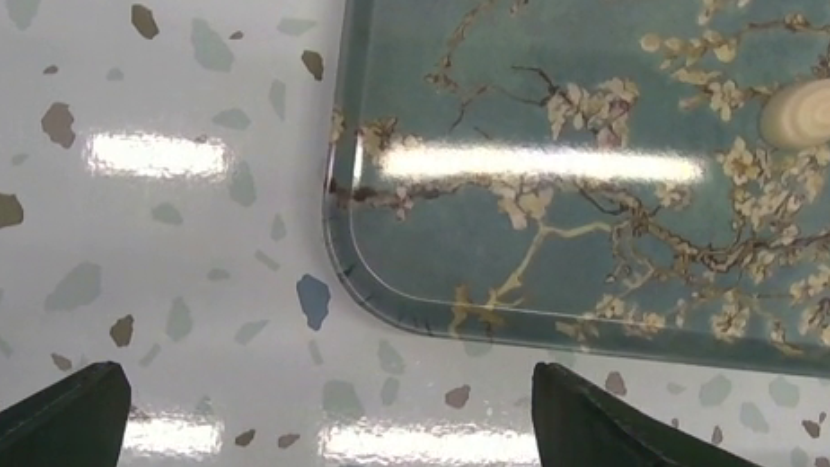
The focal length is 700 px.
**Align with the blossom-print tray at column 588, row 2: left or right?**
right

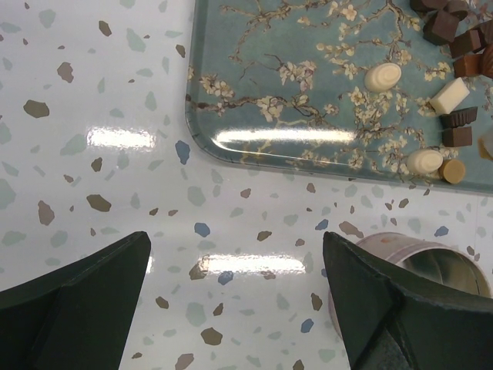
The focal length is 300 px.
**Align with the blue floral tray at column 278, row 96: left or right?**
right

